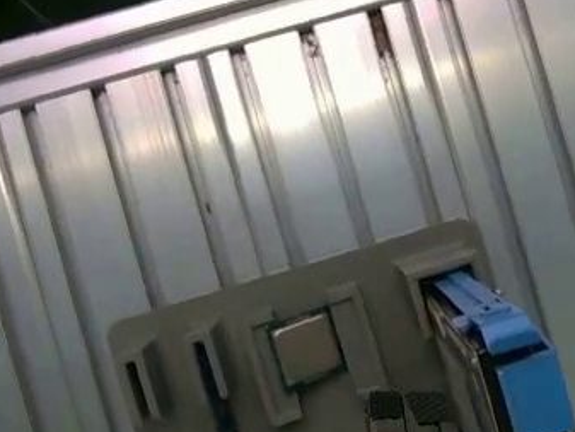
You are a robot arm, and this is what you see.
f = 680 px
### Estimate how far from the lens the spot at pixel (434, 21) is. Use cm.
37.0 centimetres.

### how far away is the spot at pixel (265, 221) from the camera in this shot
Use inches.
15.0 inches.

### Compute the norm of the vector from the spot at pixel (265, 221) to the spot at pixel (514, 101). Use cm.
15.6 centimetres.

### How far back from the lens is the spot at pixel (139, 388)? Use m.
0.365 metres.

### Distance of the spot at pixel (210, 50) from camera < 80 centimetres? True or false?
True.

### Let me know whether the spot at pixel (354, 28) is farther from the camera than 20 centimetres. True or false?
True.

